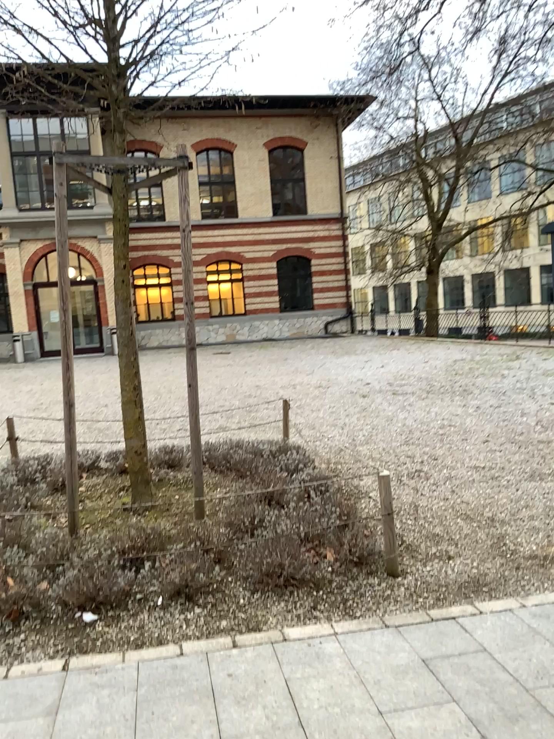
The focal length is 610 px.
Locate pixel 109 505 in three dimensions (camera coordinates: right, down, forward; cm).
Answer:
(-115, 100, 425)

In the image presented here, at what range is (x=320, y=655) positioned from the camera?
2.68 metres

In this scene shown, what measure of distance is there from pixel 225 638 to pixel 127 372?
2.13 metres

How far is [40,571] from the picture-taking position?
3.35 meters

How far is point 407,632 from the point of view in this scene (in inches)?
112

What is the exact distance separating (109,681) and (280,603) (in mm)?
972

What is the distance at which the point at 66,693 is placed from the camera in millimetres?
2473

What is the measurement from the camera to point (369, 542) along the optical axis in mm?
3697

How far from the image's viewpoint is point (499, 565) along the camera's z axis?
3.52 metres

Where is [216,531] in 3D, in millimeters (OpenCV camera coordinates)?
(-368, 1054, 3799)

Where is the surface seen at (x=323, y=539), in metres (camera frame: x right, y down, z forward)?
(0.29, 1.09, 3.74)

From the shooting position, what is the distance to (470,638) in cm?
277

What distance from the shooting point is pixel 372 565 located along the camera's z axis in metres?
3.56

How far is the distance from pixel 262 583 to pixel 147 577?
64 centimetres

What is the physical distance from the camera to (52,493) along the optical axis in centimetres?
441
